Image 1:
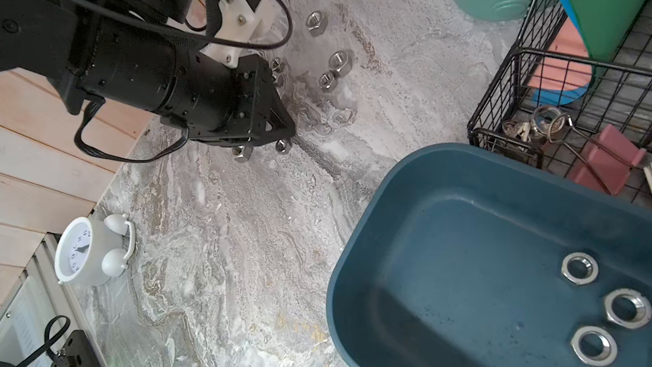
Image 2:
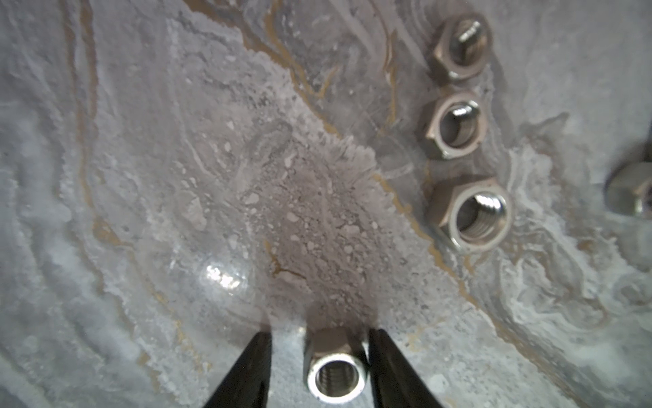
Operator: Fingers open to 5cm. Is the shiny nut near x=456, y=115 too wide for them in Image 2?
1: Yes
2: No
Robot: 2: No
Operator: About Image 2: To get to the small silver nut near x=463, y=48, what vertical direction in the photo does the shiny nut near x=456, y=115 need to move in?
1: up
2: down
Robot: 1: up
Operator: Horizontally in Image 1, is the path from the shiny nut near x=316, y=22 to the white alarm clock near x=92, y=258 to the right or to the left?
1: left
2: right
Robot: 1: left
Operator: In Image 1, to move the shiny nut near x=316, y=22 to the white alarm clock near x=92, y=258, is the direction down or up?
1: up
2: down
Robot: 2: down
